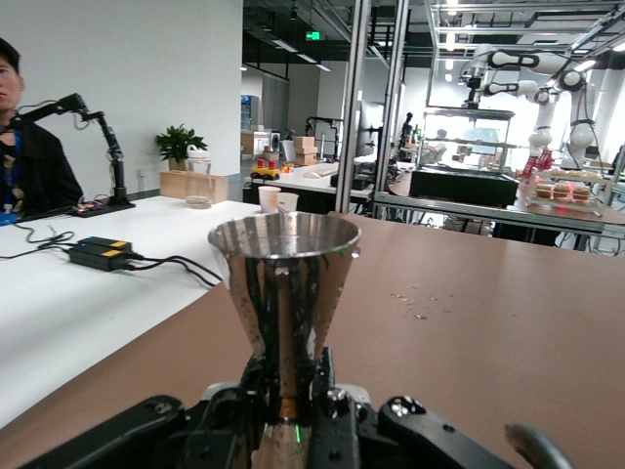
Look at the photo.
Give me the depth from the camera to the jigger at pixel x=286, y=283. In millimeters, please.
Close to 102 millimeters.

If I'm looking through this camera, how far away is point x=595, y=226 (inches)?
Roughly 63.0 inches.

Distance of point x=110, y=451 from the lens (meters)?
0.092 meters from the camera.

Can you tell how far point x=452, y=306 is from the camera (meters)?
It's 0.686 meters away.

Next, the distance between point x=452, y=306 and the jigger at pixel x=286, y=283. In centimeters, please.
Somewhere around 64.8 centimeters.

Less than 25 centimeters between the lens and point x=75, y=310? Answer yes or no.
no

